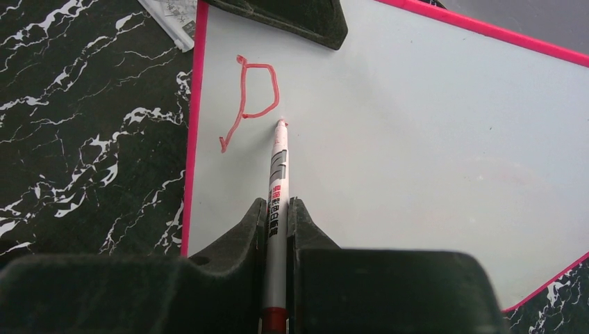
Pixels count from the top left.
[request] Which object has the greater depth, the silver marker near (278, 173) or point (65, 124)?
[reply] point (65, 124)
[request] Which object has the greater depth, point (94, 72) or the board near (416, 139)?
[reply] point (94, 72)
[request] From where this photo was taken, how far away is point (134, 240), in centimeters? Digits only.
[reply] 33
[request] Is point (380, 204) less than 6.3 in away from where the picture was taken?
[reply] No
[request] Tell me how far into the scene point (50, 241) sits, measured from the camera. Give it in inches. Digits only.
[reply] 12
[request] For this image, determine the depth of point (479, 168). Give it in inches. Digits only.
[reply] 9
